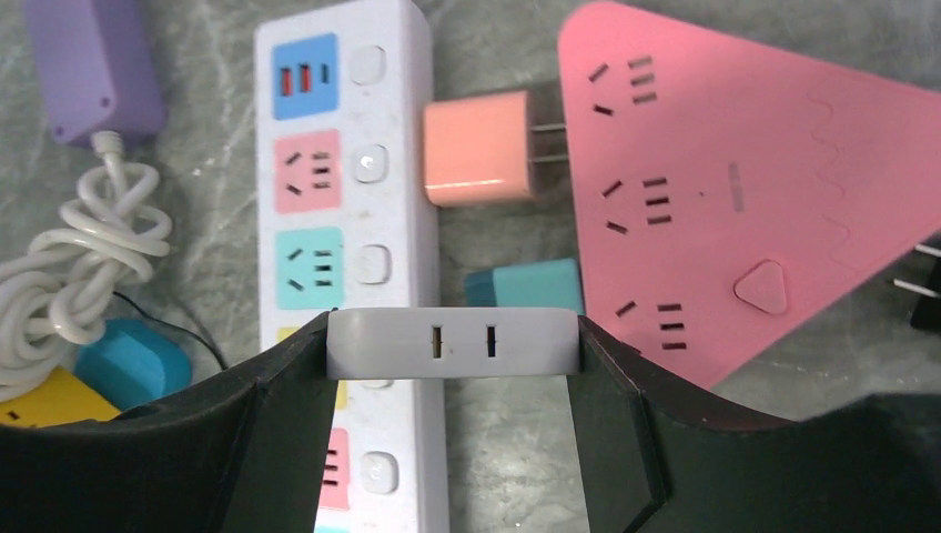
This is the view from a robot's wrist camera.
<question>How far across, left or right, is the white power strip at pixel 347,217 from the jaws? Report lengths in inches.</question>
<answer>Estimate: 1.9in to the left.</answer>
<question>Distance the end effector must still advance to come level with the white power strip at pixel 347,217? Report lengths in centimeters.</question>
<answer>6.2cm ahead.</answer>
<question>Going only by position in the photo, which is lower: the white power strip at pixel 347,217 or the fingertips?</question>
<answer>In the photo, the fingertips appear lower than the white power strip at pixel 347,217.</answer>
